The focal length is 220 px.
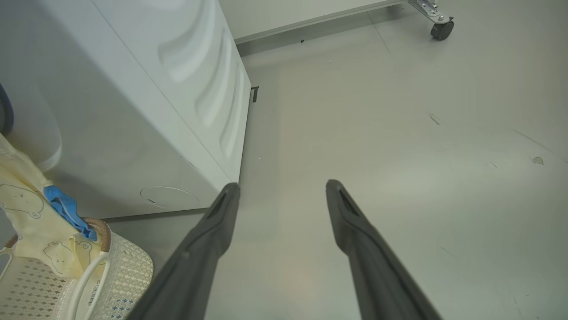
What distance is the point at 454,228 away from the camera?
0.35 metres

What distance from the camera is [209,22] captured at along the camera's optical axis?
44.6 cm

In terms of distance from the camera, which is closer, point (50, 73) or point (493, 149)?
point (50, 73)

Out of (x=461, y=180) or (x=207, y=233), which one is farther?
(x=461, y=180)

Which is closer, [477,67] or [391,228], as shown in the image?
[391,228]

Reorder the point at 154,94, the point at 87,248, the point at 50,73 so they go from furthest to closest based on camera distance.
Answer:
1. the point at 87,248
2. the point at 154,94
3. the point at 50,73

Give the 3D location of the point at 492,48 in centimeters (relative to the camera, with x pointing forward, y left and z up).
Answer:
(53.4, -54.8, 28.0)

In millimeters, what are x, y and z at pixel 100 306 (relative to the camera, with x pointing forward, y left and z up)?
(298, 269, -223)

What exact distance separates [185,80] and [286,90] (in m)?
0.36

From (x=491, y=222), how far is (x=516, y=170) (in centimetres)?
12.0

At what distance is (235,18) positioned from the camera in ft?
2.21

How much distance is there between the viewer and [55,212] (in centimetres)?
35.0

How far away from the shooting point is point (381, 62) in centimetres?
60.8

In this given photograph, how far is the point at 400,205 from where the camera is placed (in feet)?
1.28

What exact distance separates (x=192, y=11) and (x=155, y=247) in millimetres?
484

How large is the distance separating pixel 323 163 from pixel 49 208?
510mm

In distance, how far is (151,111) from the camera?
26.1 centimetres

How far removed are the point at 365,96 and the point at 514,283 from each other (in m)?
0.45

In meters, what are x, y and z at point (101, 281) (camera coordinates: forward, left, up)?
(0.298, 0.266, -0.184)

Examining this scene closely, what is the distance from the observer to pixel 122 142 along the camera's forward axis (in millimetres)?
282

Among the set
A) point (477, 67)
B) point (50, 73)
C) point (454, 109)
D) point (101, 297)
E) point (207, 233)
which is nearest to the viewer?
point (207, 233)

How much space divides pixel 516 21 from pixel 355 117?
0.56m

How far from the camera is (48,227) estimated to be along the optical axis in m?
0.36
